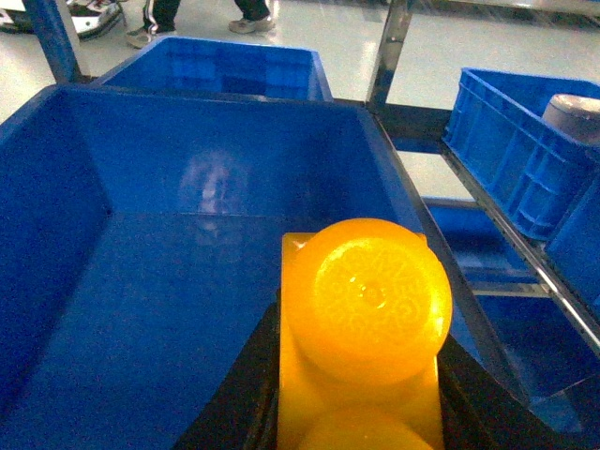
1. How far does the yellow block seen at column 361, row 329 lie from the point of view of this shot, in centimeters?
Approximately 6.2 cm.
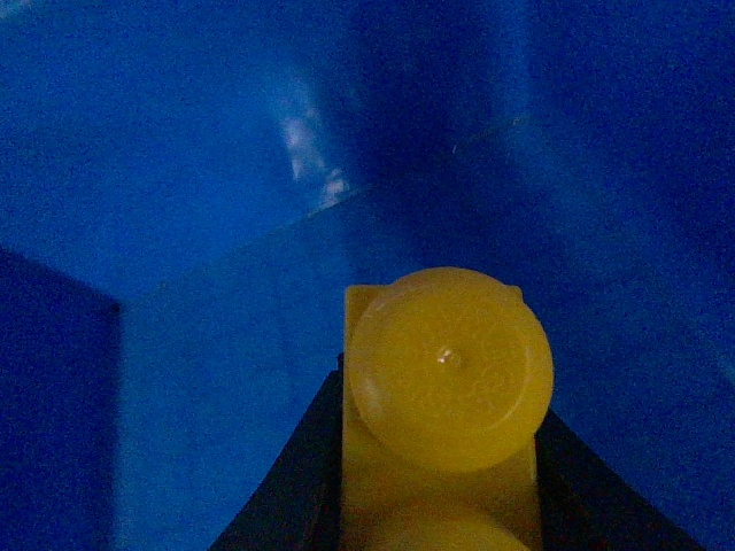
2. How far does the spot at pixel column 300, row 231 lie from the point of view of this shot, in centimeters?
Approximately 28.4 cm.
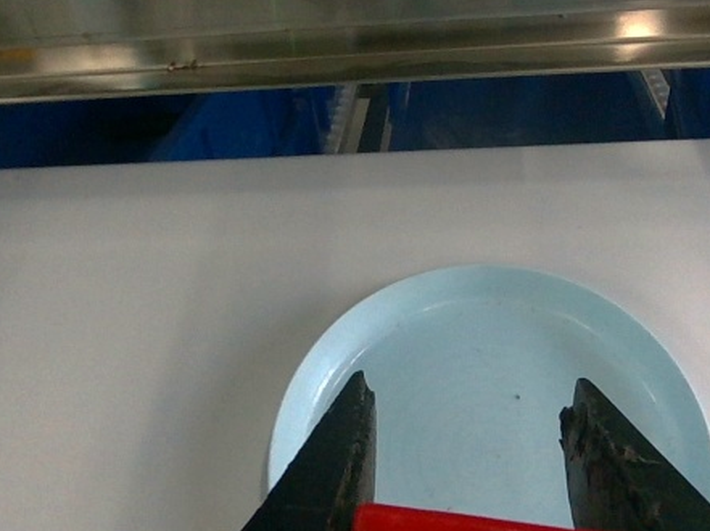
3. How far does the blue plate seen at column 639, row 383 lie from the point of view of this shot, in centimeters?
Approximately 28.7 cm.
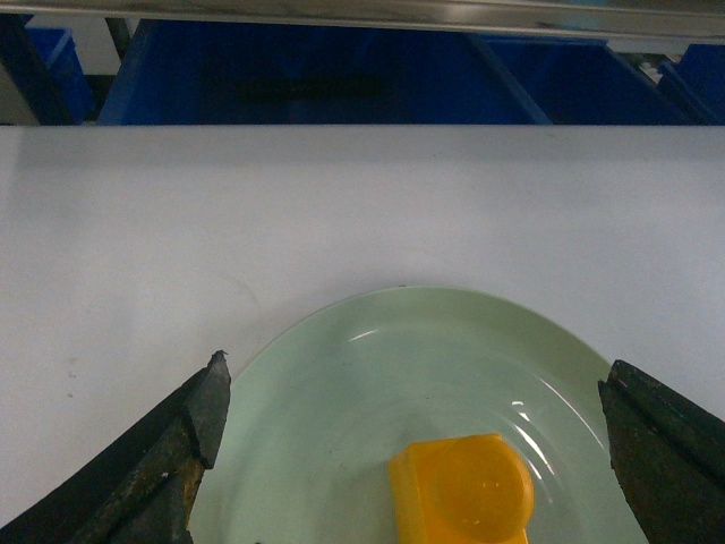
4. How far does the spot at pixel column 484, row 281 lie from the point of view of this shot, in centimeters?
Approximately 22.1 cm.
